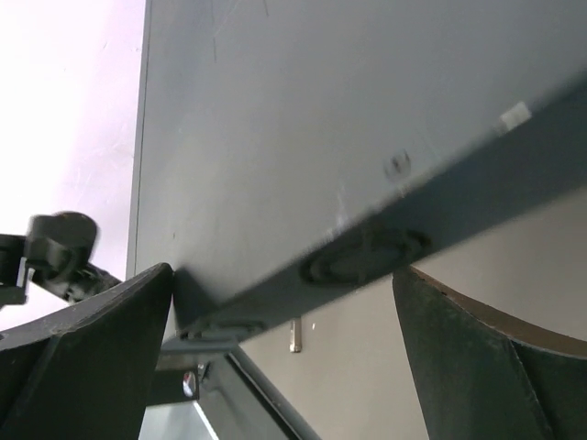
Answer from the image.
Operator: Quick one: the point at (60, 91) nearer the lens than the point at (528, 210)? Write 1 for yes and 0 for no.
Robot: 0
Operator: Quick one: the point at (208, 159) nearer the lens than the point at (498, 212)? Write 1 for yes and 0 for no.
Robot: 0
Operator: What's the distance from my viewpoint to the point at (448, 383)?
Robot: That's 99 mm.
